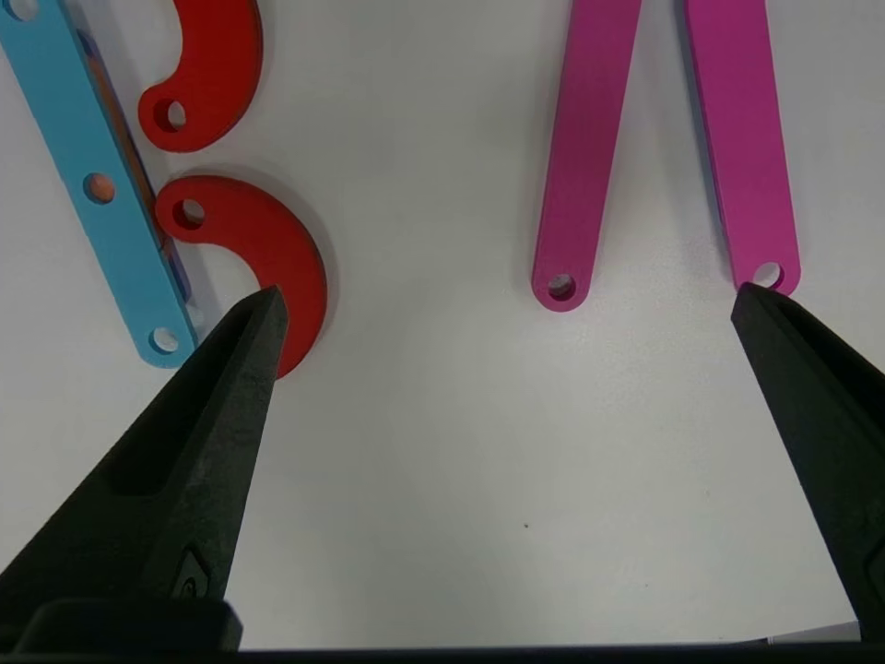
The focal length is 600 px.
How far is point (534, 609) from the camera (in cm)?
24.5
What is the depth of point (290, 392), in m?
0.213
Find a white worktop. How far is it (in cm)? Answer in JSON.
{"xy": [477, 461], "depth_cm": 22.1}
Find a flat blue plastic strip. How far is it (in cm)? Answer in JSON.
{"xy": [94, 181], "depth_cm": 17.8}
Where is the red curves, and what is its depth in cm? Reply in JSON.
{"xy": [254, 249], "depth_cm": 18.6}
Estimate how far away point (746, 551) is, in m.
0.232
